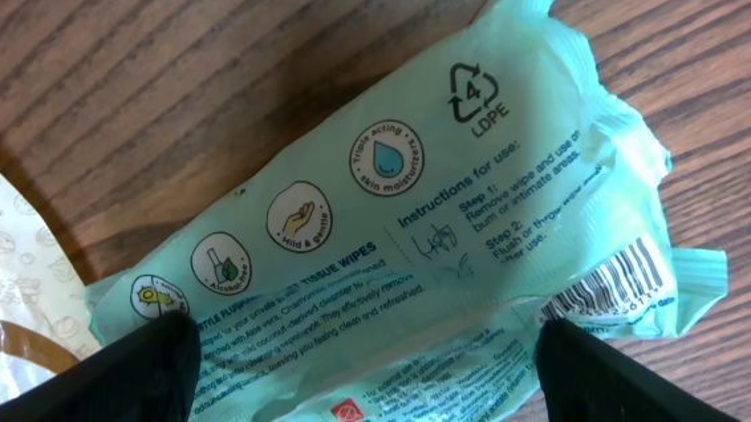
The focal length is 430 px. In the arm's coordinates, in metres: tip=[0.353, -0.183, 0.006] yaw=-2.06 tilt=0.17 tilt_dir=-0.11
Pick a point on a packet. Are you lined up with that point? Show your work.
Packet: at (451, 220)
Spot straight below the gripper: (359, 336)
Offset right in the picture ≈ 0.018 m
Offset up in the picture ≈ 0.029 m
Picture right, in the arm's axes = (cos(yaw), sin(yaw)) = (cos(-2.06), sin(-2.06)) = (-0.470, -0.883)
Picture up, in the arm's axes = (-sin(yaw), cos(yaw)) = (0.883, -0.470)
Move = offset right × picture right + offset up × picture up = 0.018 × (-0.470, -0.883) + 0.029 × (0.883, -0.470) = (0.017, -0.030) m
New position = tip + move = (0.353, -0.183) + (0.017, -0.030) = (0.370, -0.213) m
Length of the move = √(0.017² + (-0.030)²) = 0.034 m
Lined up (within 0.02 m)? 0.034 ≥ 0.02, so no
